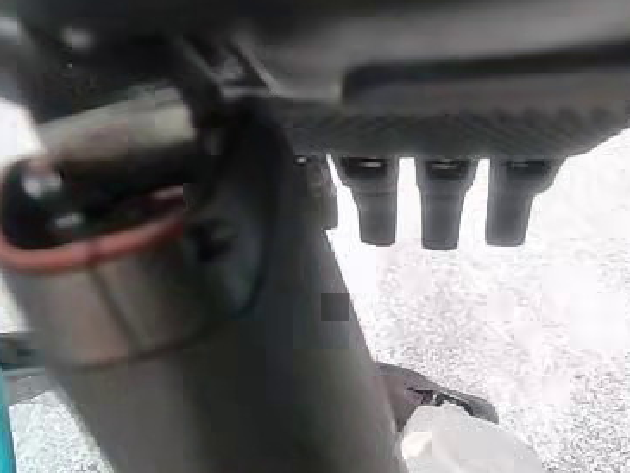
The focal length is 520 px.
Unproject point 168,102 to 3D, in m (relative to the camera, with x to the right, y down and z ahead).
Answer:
(-0.014, -0.013, 0.056)

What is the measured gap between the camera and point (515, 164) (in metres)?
0.118

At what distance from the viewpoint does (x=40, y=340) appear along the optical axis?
0.193 ft

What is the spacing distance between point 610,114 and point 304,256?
4.3 cm

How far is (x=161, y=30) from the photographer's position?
0.178 feet

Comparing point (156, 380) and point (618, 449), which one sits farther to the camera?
point (618, 449)

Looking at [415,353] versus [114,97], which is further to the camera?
[415,353]

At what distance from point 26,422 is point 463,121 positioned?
700 mm

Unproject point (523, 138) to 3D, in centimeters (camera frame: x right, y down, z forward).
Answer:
(3.3, -1.6, 8.0)

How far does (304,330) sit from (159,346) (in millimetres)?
15

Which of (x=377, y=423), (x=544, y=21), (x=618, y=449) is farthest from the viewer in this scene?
(x=618, y=449)

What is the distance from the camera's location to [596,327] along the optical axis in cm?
52.2

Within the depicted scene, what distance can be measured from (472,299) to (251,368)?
1.741 ft

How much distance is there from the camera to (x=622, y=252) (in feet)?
1.734

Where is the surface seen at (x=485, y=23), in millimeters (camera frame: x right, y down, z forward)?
(16, -20, 49)

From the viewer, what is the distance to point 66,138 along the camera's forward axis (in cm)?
5.7

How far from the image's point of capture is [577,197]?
55.0 centimetres

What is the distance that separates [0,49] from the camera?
56mm

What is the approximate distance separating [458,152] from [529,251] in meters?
0.512

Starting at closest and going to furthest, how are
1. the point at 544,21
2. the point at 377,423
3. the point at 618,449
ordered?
the point at 544,21 < the point at 377,423 < the point at 618,449

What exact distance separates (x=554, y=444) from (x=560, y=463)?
20 millimetres

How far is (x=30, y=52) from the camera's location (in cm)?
5.6
